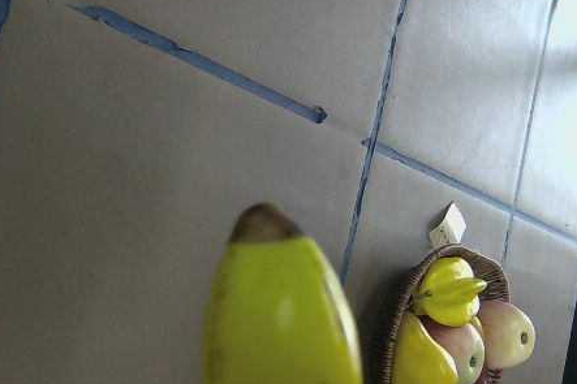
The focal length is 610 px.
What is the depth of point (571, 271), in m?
1.13
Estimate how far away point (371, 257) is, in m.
0.64
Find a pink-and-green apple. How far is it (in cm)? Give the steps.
Position in the image: (508, 327)
Edge pixels: (503, 301), (513, 364)
Span in pixels = sqrt((513 - 503)^2 + (364 - 301)^2) = 64 px
True span: about 7.4 cm
Depth = focal length * true span / span in pixels = 610 * 7.4 / 64 = 70.5 cm
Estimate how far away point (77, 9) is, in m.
0.37
